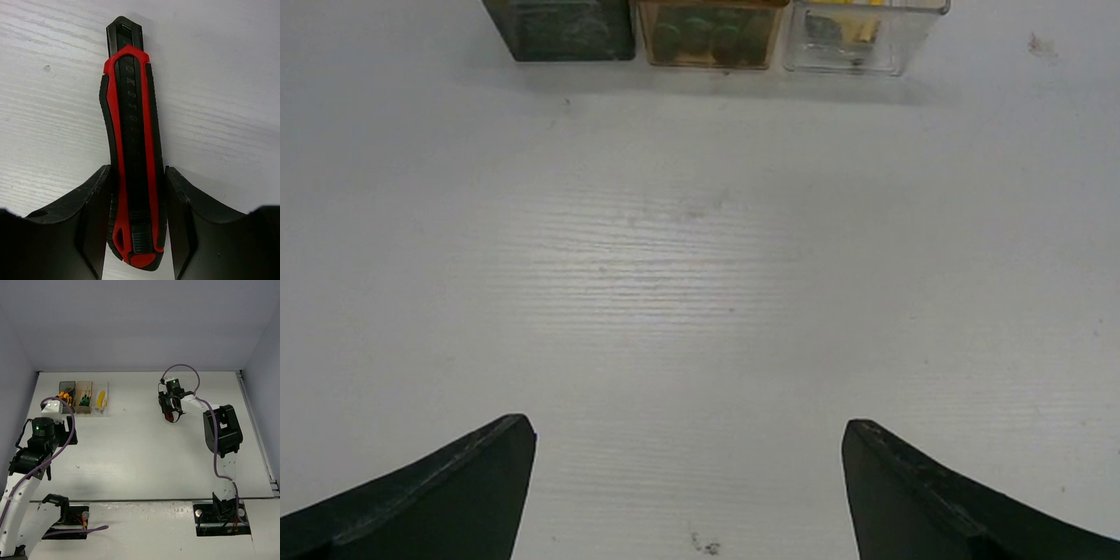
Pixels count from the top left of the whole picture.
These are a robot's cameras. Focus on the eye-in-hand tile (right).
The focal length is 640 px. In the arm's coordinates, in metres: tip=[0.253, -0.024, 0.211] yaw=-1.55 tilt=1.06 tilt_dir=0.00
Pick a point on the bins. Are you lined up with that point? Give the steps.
Bins: at (713, 37)
Where the gripper would land if lowered straight down: (686, 453)
Offset right in the image ~ 0.013 m
Offset up in the image ~ 0.227 m
Image right, in the arm's axes = (cos(yaw), sin(yaw)) = (cos(-1.55), sin(-1.55)) = (0.021, -1.000)
Image up, in the arm's axes = (-sin(yaw), cos(yaw)) = (1.000, 0.021)
Move = offset right * image right + offset up * image up = 0.013 * (0.021, -1.000) + 0.227 * (1.000, 0.021) = (0.227, -0.008) m
New position = tip + move = (0.253, -0.024) + (0.227, -0.008) = (0.480, -0.032) m
Length of the move = sqrt(0.227**2 + (-0.008)**2) = 0.227 m
Lined up (within 0.02 m)? 0.227 >= 0.02, so no
